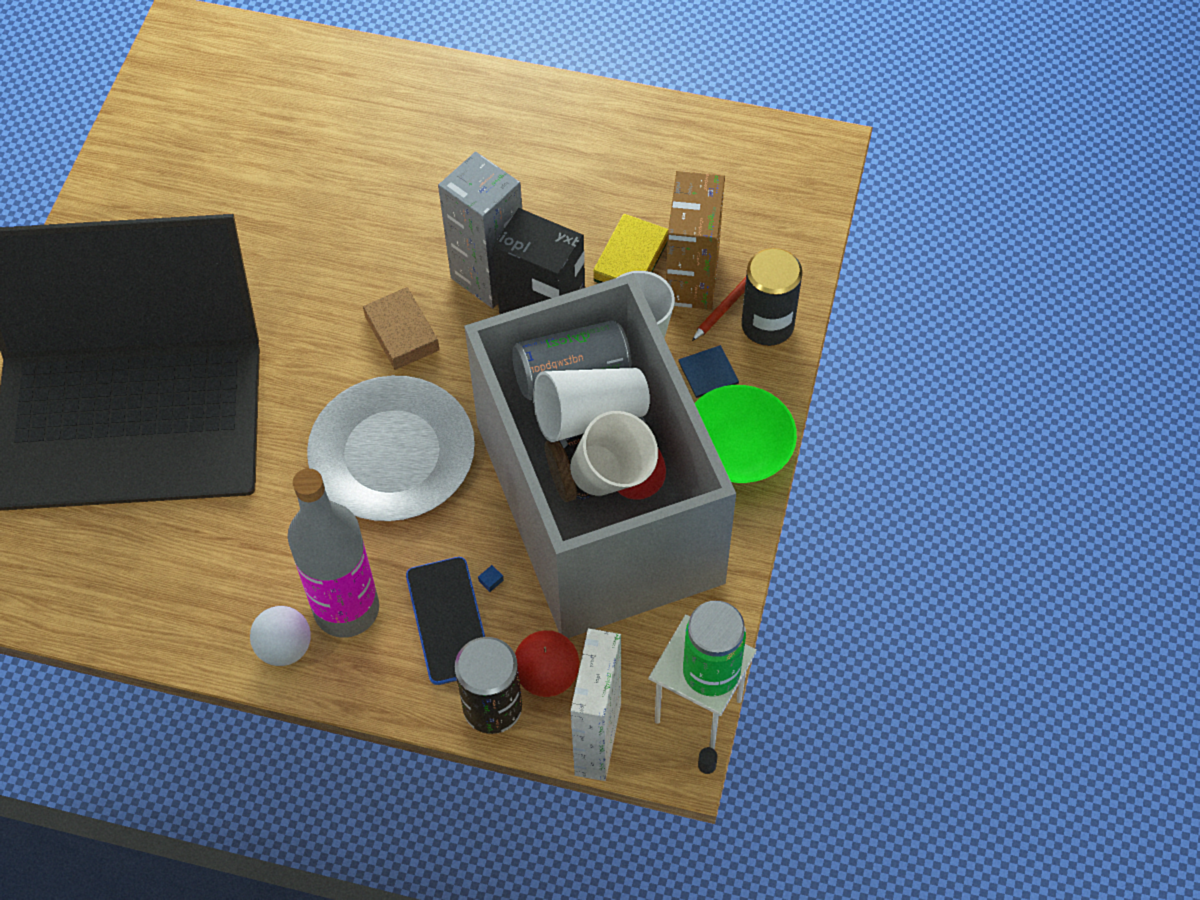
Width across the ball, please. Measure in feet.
0.2 feet
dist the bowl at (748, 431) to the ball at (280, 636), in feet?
2.0 feet
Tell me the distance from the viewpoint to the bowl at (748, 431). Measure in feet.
7.3 feet
